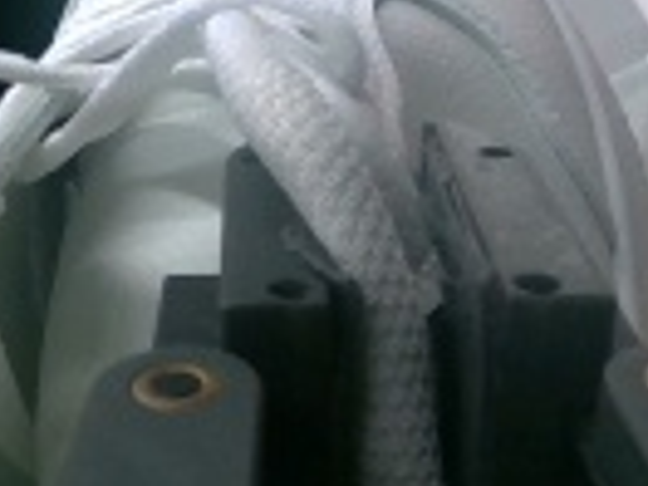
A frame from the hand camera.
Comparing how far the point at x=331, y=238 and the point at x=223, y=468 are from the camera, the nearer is the point at x=223, y=468.
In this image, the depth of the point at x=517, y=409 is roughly 8.0 cm.
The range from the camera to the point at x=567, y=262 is 8.3 cm.
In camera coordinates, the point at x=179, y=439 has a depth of 6.8 cm.
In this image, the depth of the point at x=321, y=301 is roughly 8.2 cm.
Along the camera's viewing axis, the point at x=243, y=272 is 8.5 cm out.
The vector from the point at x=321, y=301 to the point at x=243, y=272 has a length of 0.7 cm.
